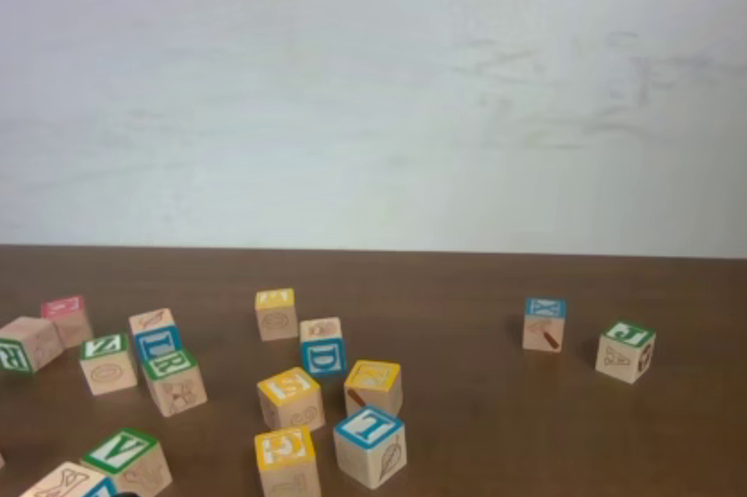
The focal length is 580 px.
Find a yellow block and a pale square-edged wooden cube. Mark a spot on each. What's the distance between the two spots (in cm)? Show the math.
Yellow block: pixel (286, 448), depth ≈ 31.8 cm
Pale square-edged wooden cube: pixel (75, 488), depth ≈ 29.4 cm
Offset across the image ≈ 10.3 cm
Depth offset = 31.8 − 29.4 = 2.4 cm
Total distance = √(offset across the image² + depth offset²) = √(10.3² + 2.4²) = 10.6 cm
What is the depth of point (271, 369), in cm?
44.1
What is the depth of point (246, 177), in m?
0.608
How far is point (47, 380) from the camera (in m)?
0.430
